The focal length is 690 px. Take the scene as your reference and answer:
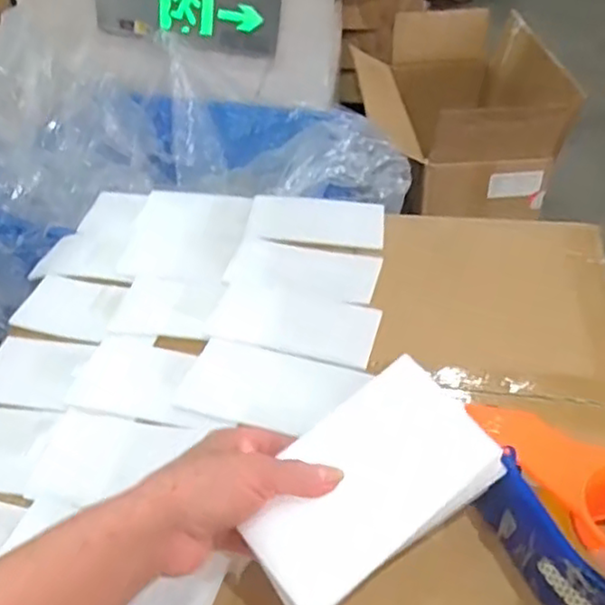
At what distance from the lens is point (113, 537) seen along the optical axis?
0.306 meters

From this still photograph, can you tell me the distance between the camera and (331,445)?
0.386m

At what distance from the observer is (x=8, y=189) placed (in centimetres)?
109.5

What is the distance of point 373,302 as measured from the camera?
0.638 m

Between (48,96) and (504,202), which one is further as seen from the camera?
(504,202)

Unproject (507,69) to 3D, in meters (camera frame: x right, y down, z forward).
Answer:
(0.498, -0.567, 1.732)

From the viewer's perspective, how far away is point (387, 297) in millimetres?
639

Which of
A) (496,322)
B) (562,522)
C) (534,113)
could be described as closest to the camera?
(562,522)

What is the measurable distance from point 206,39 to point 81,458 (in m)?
1.086

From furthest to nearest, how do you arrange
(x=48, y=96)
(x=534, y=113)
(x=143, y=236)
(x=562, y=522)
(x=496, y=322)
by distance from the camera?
(x=534, y=113) → (x=48, y=96) → (x=143, y=236) → (x=496, y=322) → (x=562, y=522)

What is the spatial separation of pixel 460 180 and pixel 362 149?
326 mm

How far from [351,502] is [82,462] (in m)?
0.232

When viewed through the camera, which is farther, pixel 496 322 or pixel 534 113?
pixel 534 113

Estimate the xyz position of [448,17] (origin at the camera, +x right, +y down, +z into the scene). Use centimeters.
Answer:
(36.2, -71.1, 177.4)

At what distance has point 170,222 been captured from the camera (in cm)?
75.0

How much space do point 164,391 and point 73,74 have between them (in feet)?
3.051

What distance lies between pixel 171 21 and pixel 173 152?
26.0 centimetres

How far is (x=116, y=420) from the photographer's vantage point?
1.716 ft

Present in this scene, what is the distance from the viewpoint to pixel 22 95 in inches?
44.56

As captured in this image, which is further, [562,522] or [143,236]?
[143,236]

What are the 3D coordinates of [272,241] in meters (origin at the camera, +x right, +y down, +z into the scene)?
(-0.031, -0.062, 0.713)

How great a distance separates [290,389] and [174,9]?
1046 mm

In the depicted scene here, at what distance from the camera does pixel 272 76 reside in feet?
4.686
